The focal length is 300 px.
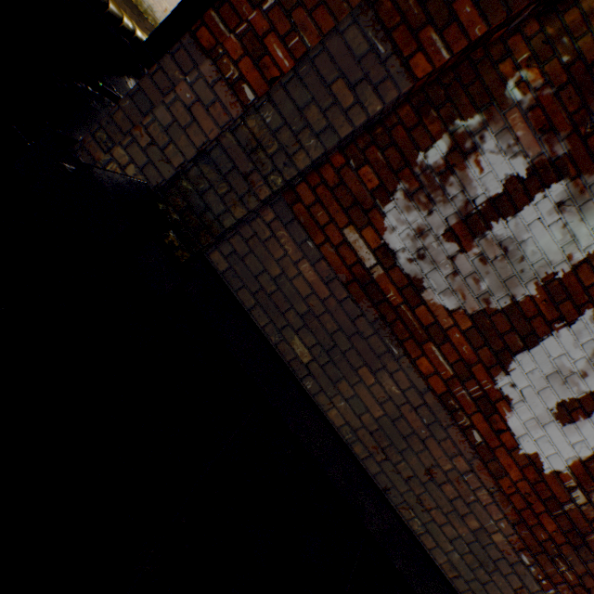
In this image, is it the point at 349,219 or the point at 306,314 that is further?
the point at 306,314

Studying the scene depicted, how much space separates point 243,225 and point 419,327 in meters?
1.35

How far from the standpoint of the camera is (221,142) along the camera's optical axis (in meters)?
1.71

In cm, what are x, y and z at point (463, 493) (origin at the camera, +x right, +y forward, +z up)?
(124, 220, -146)

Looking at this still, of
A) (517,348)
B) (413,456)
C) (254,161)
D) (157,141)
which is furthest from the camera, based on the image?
(413,456)

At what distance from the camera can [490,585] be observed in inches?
92.0

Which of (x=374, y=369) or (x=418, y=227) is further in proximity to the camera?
(x=374, y=369)

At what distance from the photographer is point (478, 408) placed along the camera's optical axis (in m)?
2.06

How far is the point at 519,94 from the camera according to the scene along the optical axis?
1.67m

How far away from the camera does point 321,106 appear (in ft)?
5.27

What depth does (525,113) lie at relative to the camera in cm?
168

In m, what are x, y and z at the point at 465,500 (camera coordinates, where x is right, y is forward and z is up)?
(1.26, 2.21, -1.52)

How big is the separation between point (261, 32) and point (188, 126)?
65 cm

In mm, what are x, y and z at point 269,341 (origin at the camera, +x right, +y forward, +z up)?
(-196, 2123, -315)

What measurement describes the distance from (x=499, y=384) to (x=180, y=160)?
2.55m

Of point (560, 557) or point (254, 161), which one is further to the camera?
point (560, 557)

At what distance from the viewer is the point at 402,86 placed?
1.54 metres

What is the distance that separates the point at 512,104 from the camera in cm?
168

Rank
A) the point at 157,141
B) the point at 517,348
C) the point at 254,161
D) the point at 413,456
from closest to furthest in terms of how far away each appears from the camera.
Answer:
1. the point at 254,161
2. the point at 157,141
3. the point at 517,348
4. the point at 413,456

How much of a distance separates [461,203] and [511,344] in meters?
0.98

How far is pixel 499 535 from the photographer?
2240mm

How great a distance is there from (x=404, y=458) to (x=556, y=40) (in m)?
2.72

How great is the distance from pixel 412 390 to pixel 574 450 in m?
1.17
